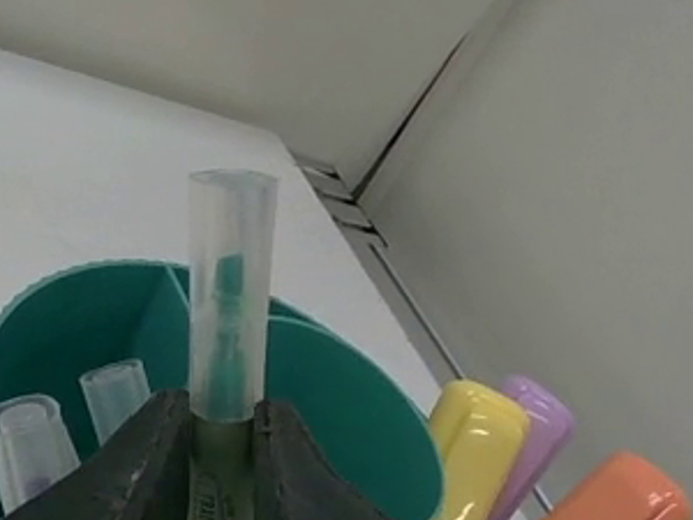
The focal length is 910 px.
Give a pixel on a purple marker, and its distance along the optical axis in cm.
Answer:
(534, 428), 23.4 cm

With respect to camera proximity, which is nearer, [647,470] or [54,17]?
[647,470]

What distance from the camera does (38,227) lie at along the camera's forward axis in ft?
1.26

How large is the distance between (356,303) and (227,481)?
1.194 ft

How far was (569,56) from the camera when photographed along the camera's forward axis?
23.55 inches

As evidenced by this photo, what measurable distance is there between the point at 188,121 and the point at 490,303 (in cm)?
23.1

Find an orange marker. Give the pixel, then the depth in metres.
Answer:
[608,514], 0.210 metres

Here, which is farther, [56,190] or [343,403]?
[56,190]

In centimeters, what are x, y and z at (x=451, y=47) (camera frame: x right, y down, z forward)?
(7.1, -14.6, 64.3)

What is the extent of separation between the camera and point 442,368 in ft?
1.81

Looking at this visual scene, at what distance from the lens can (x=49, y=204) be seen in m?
0.40

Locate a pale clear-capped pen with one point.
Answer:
[229,269]

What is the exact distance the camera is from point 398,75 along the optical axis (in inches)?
25.24

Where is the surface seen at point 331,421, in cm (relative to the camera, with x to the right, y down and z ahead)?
(-0.4, 4.1, 22.7)

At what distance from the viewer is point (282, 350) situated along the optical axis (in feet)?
0.71

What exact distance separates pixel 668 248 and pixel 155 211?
0.962 feet

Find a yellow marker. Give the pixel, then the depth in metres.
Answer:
(472, 465), 0.219 metres

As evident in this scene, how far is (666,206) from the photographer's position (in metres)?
0.54

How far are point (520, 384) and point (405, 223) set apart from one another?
1.412 ft

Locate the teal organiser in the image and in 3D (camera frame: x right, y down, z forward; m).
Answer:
(65, 352), at (-0.073, 0.024, 0.228)

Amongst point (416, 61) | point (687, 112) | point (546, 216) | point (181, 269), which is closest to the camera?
point (181, 269)

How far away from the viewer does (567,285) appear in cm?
57.7
